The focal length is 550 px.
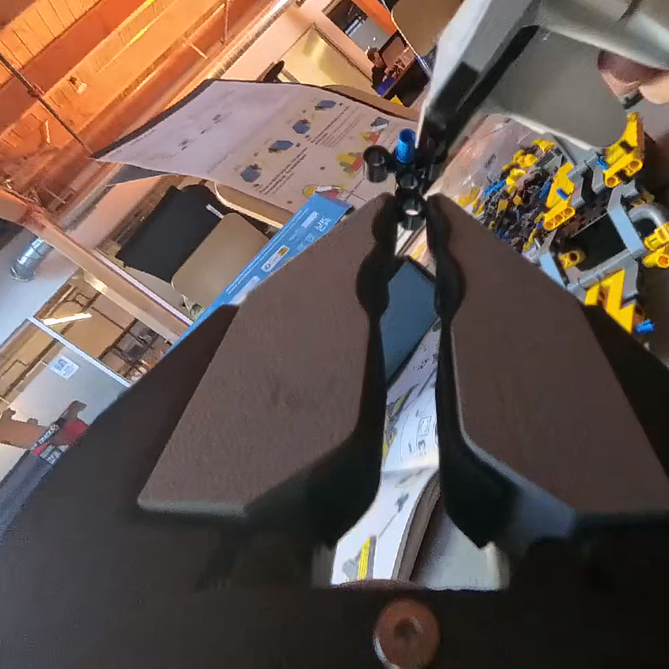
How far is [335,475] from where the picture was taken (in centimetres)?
7.4

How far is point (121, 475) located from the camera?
76 mm

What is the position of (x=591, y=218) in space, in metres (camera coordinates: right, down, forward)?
(0.150, -0.068, 0.296)

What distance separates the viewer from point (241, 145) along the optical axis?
2.599 ft

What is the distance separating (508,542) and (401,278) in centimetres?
40.2

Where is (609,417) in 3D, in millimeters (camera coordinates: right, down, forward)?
(38, 11, 73)

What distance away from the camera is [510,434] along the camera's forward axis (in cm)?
7.3

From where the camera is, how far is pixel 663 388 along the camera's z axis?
76 millimetres

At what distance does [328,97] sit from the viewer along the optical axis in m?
0.867

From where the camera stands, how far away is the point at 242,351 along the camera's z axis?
9.0cm

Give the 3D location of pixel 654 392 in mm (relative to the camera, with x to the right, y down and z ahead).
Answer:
(46, 8, 75)

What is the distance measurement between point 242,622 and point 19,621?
2.4 cm

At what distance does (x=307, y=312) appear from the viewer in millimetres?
95

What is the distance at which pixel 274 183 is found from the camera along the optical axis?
743 millimetres
